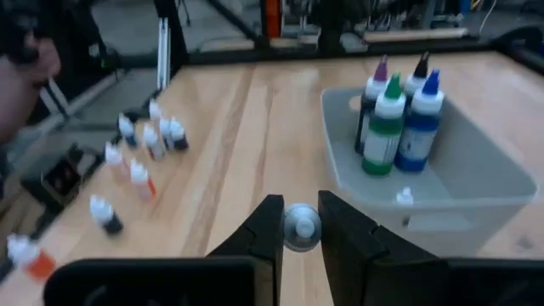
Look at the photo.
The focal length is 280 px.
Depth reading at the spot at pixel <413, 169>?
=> ~31.8 centimeters
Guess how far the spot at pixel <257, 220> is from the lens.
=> ~7.8 centimeters
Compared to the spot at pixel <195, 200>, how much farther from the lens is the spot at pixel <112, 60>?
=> ~37.0 centimeters
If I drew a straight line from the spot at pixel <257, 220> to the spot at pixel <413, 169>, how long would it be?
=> ~29.2 centimeters
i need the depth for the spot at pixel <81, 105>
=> ~242.7 centimeters
